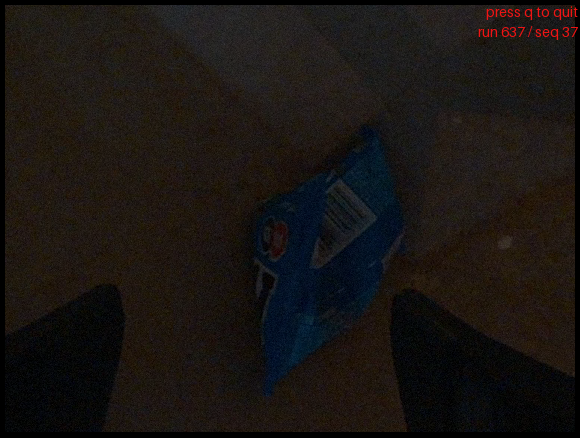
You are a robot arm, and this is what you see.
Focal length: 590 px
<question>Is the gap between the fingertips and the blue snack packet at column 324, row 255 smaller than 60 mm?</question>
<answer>nope</answer>
